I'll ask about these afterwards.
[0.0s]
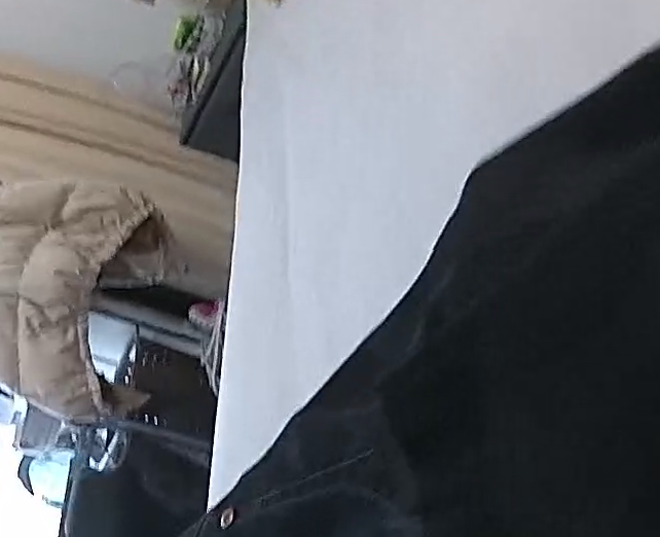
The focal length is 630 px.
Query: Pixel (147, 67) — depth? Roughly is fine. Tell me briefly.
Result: Maybe 2.1 m.
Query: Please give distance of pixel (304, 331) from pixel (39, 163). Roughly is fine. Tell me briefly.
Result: Best guess: 1.5 m.
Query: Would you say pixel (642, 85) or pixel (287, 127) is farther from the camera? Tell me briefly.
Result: Pixel (287, 127) is the more distant one.
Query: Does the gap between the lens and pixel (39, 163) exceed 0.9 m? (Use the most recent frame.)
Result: Yep
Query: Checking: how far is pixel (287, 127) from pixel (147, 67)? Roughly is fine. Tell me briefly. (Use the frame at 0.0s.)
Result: ~1.7 m
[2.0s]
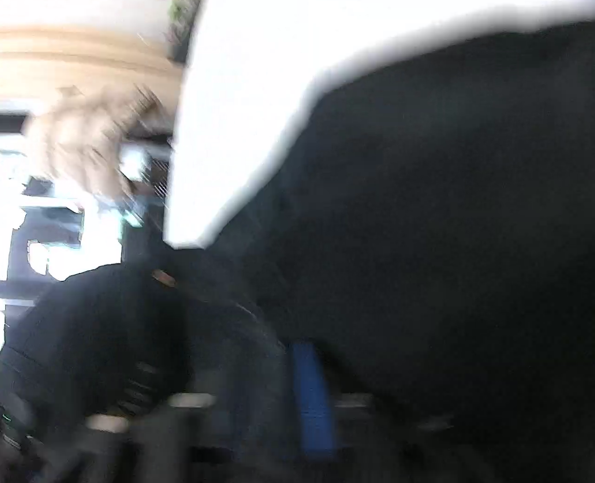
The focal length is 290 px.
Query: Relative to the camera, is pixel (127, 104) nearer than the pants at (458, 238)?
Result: Nope
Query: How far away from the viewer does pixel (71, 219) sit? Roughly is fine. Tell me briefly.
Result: The camera is 1.9 m from pixel (71, 219).
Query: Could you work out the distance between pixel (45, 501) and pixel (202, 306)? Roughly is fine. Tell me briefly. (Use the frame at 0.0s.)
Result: Estimated: 1.5 m.
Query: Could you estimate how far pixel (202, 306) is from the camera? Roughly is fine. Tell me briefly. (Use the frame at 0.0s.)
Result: Approximately 1.6 m.
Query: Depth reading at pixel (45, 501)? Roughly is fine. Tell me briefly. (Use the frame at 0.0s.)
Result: 2.4 m from the camera.
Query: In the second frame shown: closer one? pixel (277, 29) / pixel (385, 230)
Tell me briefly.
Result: Pixel (385, 230), I think.
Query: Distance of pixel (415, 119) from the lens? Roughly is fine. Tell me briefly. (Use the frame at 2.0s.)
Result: Estimated at 0.1 m.
